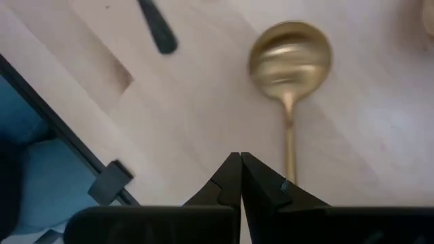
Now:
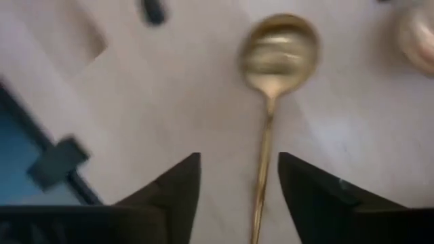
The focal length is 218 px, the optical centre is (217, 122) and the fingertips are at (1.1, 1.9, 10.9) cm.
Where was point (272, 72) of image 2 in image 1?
[285, 79]
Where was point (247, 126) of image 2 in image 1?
[268, 133]
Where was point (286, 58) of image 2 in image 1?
[296, 64]
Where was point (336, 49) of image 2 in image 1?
[350, 44]
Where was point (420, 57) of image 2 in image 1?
out of view
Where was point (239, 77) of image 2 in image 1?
[254, 89]
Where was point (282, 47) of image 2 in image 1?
[290, 54]
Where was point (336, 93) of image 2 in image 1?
[359, 88]
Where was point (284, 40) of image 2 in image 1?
[291, 49]
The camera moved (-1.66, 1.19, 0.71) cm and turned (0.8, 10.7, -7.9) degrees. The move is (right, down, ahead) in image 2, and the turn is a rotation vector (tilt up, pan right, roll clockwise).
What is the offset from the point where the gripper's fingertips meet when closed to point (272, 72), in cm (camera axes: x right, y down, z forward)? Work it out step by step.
Same point in image 1: (285, 79)
Lens distortion: small
Corrected for the turn = (285, 79) rotated by (-0.8, -10.7, 7.9) degrees = (247, 90)
Parallax in x = 247 - 272 = -25 px
Pixels from centre = 247 - 217 = 30 px
Depth = (focal length * move right - pixels from centre * move ahead) / parallax = (218 * (-1.66) - 30 * 0.71) / (-25) = (-361.88 - 21.3) / (-25) = -383.18 / (-25) = 15.3 cm
Right of the camera = (x - centre x) * depth / focal length = (272 - 217) * 15.3 / 218 = 3.9 cm
Down from the camera = (y - centre y) * depth / focal length = (72 - 122) * 15.3 / 218 = -3.5 cm
Offset = (right, down, depth) - fingertips = (3.9, -3.5, 15.3) - (1.1, 1.9, 10.9) = (2.8, -5.4, 4.4) cm
If I closed now, would that point be between the fingertips? no
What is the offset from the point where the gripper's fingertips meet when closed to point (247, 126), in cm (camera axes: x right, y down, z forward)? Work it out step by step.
Same point in image 1: (268, 133)
Lens distortion: small
Corrected for the turn = (268, 133) rotated by (-0.8, -10.7, 7.9) degrees = (224, 140)
Parallax in x = 224 - 247 = -23 px
Pixels from centre = 224 - 217 = 7 px
Depth = (focal length * move right - pixels from centre * move ahead) / parallax = (218 * (-1.66) - 7 * 0.71) / (-23) = (-361.88 - 4.97) / (-23) = -366.85 / (-23) = 16.0 cm
Right of the camera = (x - centre x) * depth / focal length = (247 - 217) * 16.0 / 218 = 2.2 cm
Down from the camera = (y - centre y) * depth / focal length = (126 - 122) * 16.0 / 218 = 0.3 cm
Offset = (right, down, depth) - fingertips = (2.2, 0.3, 16.0) - (1.1, 1.9, 10.9) = (1.1, -1.6, 5.1) cm
If I closed now, would that point be between the fingertips? no
